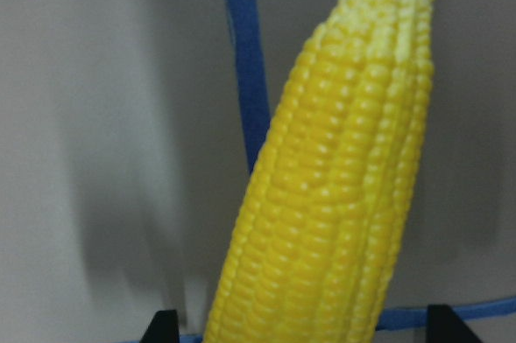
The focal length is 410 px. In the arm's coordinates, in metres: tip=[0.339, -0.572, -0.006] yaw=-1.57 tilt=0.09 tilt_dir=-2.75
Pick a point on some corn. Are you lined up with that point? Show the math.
Corn: pixel (316, 235)
Going straight down, the gripper lands at: (299, 316)
Error right in the picture ≈ 0.001 m
Error up in the picture ≈ 0.050 m
Picture right, in the arm's axes = (cos(yaw), sin(yaw)) = (cos(-1.57), sin(-1.57)) = (0.001, -1.000)
Picture up, in the arm's axes = (-sin(yaw), cos(yaw)) = (1.000, 0.001)
Move = error right × picture right + error up × picture up = 0.001 × (0.001, -1.000) + 0.050 × (1.000, 0.001) = (0.050, -0.001) m
Goal = tip + move = (0.339, -0.572) + (0.050, -0.001) = (0.389, -0.573) m
Length of the move = √(0.050² + (-0.001)²) = 0.050 m
Lined up (within 0.02 m)? 0.050 ≥ 0.02, so no
